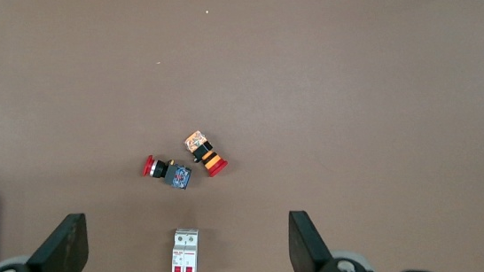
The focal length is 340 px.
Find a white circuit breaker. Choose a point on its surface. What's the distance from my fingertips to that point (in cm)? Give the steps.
Where the fingertips would meet: pixel (187, 218), depth ~ 16.4 cm
White circuit breaker: pixel (183, 268), depth ~ 51.7 cm
Ahead = object depth - fingertip depth = 51.7 - 16.4 = 35.3 cm
Right of the fingertips ~ -2.9 cm
Down from the fingertips ~ 20.6 cm
Distance = sqrt(ahead**2 + right**2 + down**2) = sqrt(35.3**2 + (-2.9)**2 + 20.6**2) = 41.0 cm
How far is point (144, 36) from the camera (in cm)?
62.4
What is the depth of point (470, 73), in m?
0.60
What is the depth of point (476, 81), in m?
0.60
